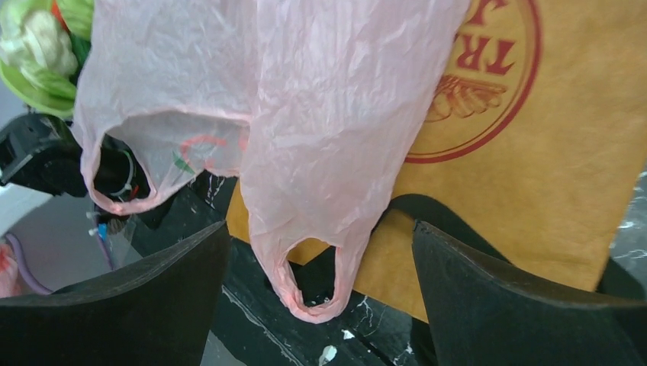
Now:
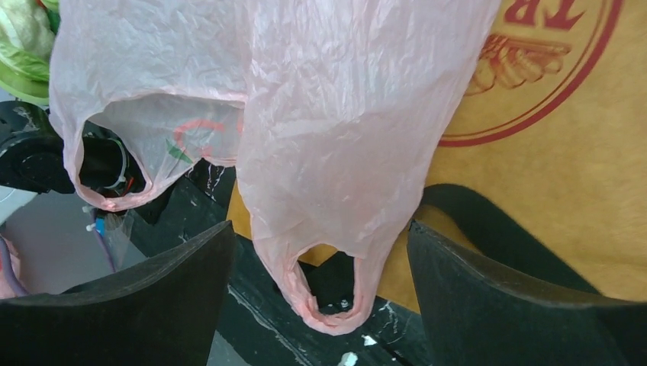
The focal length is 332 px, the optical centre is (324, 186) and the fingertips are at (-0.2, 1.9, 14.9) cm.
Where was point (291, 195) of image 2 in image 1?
[285, 194]
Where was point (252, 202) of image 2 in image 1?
[251, 202]
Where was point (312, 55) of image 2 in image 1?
[305, 86]
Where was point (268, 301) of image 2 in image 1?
[259, 300]
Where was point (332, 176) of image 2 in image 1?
[317, 178]
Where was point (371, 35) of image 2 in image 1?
[349, 74]
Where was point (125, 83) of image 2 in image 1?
[144, 101]
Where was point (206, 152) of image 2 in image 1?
[208, 164]
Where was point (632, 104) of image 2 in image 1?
[551, 133]
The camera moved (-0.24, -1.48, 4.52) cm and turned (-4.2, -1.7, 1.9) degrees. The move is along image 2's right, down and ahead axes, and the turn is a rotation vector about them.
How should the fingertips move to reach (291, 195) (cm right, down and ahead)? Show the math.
Match in image 1: (285, 194)
Lens distortion: small
With the camera's turn undone = (285, 194) rotated by (4.2, 1.7, -1.9) degrees = (295, 171)
Parallax in y = 171 - 195 = -24 px
Pixels from centre = 171 - 186 = -15 px
Depth = (focal length * move down - pixels from centre * move ahead) / parallax = (332 * (-1.48) - (-15) * 4.52) / (-24) = (-491.36 - (-67.8)) / (-24) = -423.56 / (-24) = 17.6 cm
Right of the camera = (x - centre x) * depth / focal length = (291 - 324) * 17.6 / 332 = -1.7 cm
Down from the camera = (y - centre y) * depth / focal length = (195 - 186) * 17.6 / 332 = 0.5 cm
From the fingertips = (right, down, depth) - fingertips = (-1.7, 0.5, 17.6) - (-0.2, 1.9, 14.9) = (-1.5, -1.4, 2.7) cm
Between the fingers? no
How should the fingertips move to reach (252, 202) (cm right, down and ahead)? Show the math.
Match in image 1: (251, 202)
Lens distortion: small
With the camera's turn undone = (251, 202) rotated by (4.2, 1.7, -1.9) degrees = (262, 180)
Parallax in y = 180 - 202 = -22 px
Pixels from centre = 180 - 186 = -6 px
Depth = (focal length * move down - pixels from centre * move ahead) / parallax = (332 * (-1.48) - (-6) * 4.52) / (-22) = (-491.36 - (-27.12)) / (-22) = -464.24 / (-22) = 21.1 cm
Right of the camera = (x - centre x) * depth / focal length = (252 - 324) * 21.1 / 332 = -4.6 cm
Down from the camera = (y - centre y) * depth / focal length = (202 - 186) * 21.1 / 332 = 1.0 cm
From the fingertips = (right, down, depth) - fingertips = (-4.6, 1.0, 21.1) - (-0.2, 1.9, 14.9) = (-4.4, -0.9, 6.2) cm
Between the fingers? no
